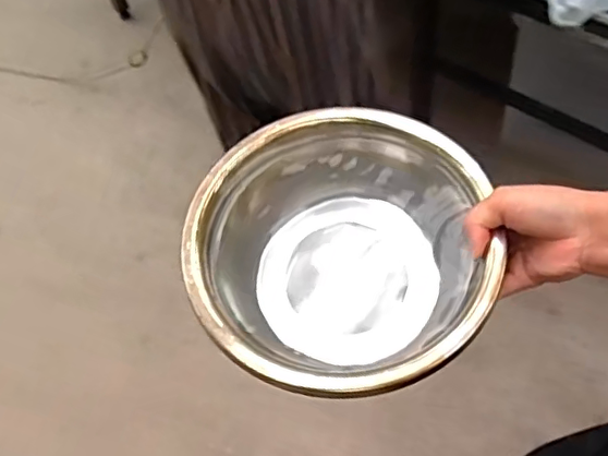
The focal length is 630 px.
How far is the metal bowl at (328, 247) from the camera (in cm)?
48.8
